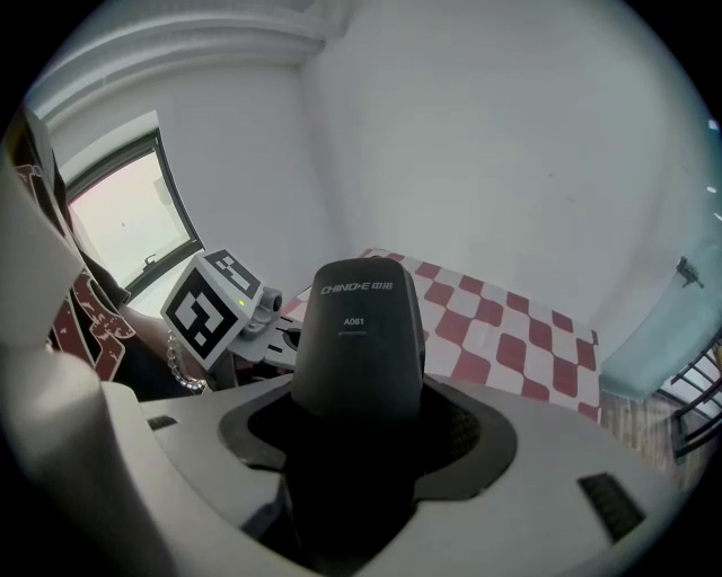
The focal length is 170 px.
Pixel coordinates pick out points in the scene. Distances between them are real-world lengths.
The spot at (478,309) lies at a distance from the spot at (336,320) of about 42.0 centimeters.
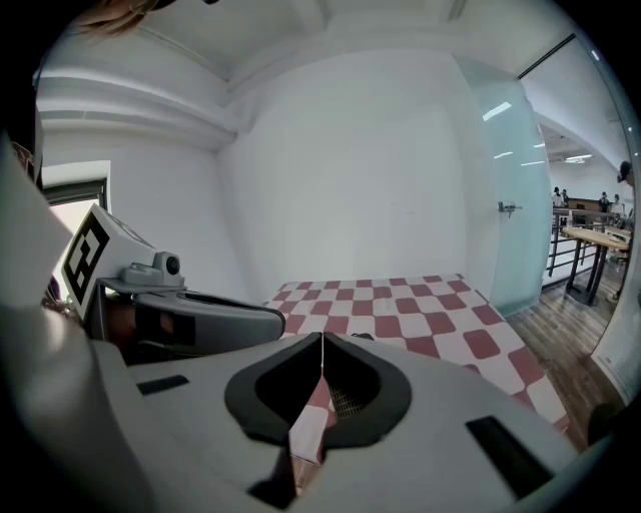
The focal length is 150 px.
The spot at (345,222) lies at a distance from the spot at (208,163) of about 149.0 centimeters.
